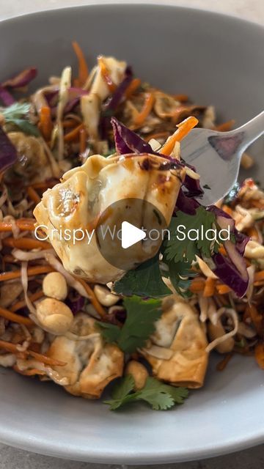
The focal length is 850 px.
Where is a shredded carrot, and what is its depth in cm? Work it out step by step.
Position in the image: (81, 64)
Endpoints: (76, 41), (83, 85)
Apparent span = √((83 − 76)² + (85 − 41)²) = 45 px
Actual span ≈ 2.3 cm
Depth = focal length × actual span / apparent span = 850 × 2.3 / 45 = 43.4 cm
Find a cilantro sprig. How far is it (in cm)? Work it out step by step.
Position in the image: (173, 258)
Endpoints: (124, 295), (215, 217)
Apparent span = √((215 − 124)² + (295 − 217)²) = 120 px
Actual span ≈ 4.4 cm
Depth = focal length × actual span / apparent span = 850 × 4.4 / 120 = 31.2 cm
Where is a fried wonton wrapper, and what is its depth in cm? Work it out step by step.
Position in the image: (94, 202)
Endpoints: (54, 248), (169, 164)
Apparent span = √((169 − 54)² + (248 − 164)²) = 142 px
Actual span ≈ 4.8 cm
Depth = focal length × actual span / apparent span = 850 × 4.8 / 142 = 28.7 cm
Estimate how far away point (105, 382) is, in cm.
36.0
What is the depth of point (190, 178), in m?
0.31
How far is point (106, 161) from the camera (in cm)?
29.2
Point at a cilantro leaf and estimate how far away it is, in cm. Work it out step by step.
Position in the image: (147, 394)
Endpoints: (104, 401), (187, 395)
Apparent span = √((187 − 104)² + (401 − 395)²) = 83 px
Actual span ≈ 3.5 cm
Depth = focal length × actual span / apparent span = 850 × 3.5 / 83 = 35.8 cm
